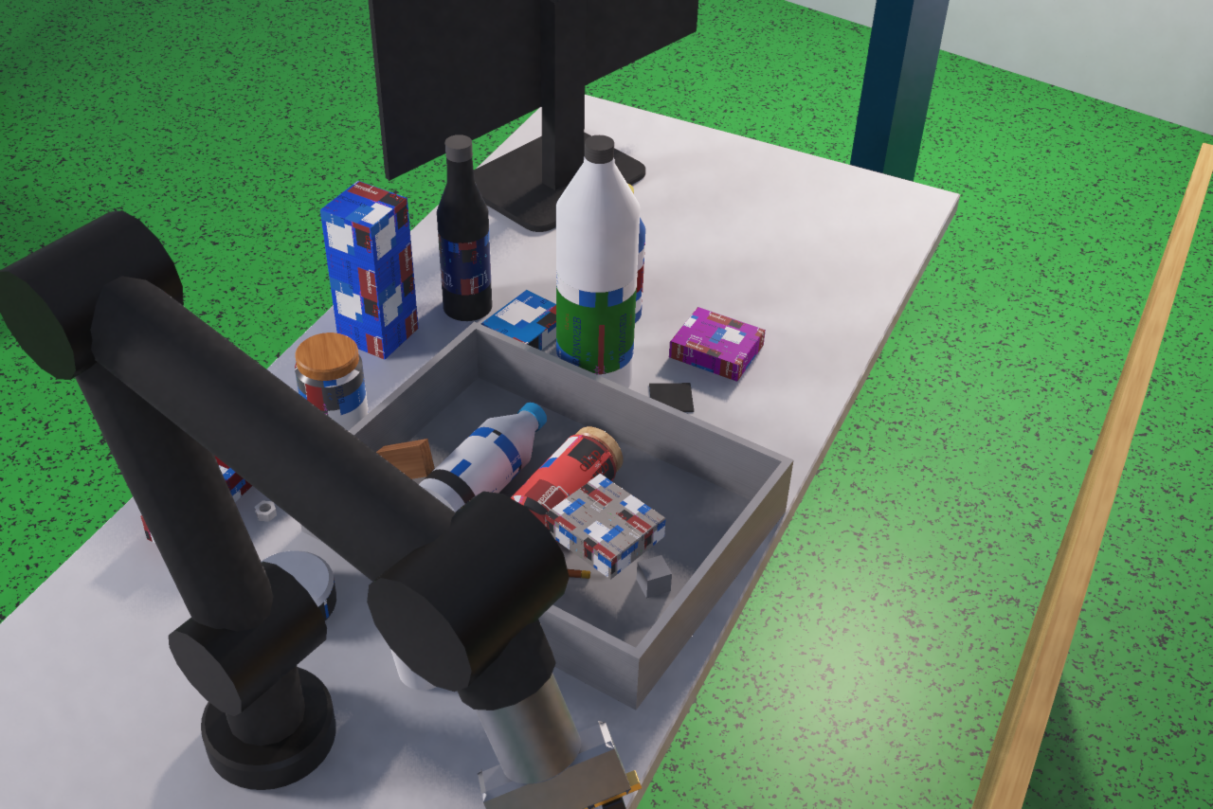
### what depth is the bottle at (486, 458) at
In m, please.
Approximately 1.4 m

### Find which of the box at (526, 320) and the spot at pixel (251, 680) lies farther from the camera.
The box at (526, 320)

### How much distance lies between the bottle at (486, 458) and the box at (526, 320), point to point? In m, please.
Approximately 0.3 m

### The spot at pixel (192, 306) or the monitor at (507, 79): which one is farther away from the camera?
The spot at pixel (192, 306)

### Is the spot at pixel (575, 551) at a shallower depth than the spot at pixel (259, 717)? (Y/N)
N

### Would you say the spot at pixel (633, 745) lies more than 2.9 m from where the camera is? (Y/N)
N

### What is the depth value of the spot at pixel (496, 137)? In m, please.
Approximately 3.4 m

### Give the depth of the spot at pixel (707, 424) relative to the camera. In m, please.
Approximately 1.4 m

